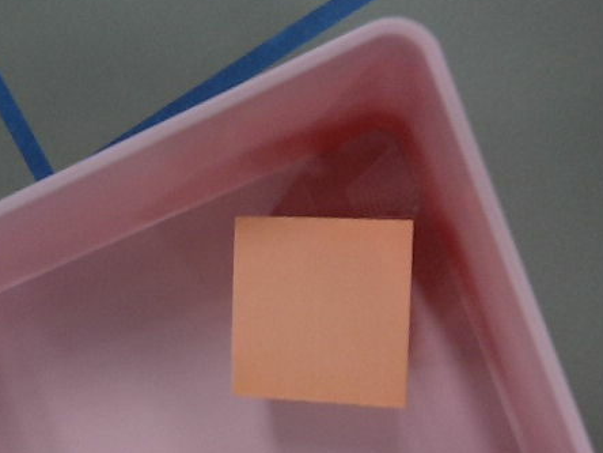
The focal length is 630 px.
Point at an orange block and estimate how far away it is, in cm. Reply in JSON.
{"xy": [322, 284], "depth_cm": 23.7}
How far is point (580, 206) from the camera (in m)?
0.277
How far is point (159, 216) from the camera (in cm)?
30.4
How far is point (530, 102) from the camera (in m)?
0.278
